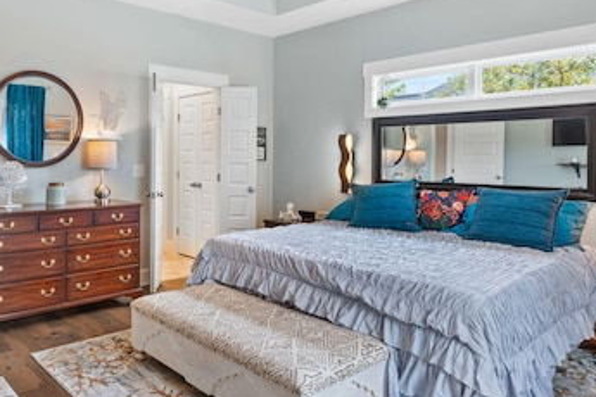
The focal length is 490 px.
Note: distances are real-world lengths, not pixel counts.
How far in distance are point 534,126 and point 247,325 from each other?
113 inches

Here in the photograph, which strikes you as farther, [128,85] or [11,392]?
[128,85]

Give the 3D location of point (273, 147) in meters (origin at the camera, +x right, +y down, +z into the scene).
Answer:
(-0.33, -0.63, 5.95)

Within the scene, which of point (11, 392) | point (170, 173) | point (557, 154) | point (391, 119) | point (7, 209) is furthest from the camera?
point (170, 173)

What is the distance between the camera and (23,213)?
3298 millimetres

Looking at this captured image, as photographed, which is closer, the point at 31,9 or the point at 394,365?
the point at 394,365

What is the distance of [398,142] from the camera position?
4.89m

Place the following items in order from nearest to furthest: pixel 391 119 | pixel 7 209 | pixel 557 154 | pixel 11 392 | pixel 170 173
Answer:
pixel 11 392 → pixel 7 209 → pixel 557 154 → pixel 391 119 → pixel 170 173

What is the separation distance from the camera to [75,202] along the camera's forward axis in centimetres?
405

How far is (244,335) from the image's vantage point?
2500 millimetres

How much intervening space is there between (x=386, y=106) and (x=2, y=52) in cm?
354

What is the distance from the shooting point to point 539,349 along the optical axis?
2.78 metres

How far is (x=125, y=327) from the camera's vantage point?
11.9 feet

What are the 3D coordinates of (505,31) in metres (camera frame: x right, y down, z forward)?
(1.64, -1.37, 4.27)

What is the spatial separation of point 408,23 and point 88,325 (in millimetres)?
3908

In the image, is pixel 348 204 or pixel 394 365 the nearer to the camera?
pixel 394 365

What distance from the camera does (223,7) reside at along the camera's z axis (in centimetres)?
466

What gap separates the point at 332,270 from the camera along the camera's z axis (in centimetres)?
289

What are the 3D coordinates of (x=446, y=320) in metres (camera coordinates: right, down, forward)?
(0.65, 0.55, 2.45)

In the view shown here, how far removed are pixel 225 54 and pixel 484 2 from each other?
2.55 metres

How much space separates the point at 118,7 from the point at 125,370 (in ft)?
10.7

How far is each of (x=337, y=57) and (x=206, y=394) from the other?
379 cm

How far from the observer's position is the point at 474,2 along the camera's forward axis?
14.4ft
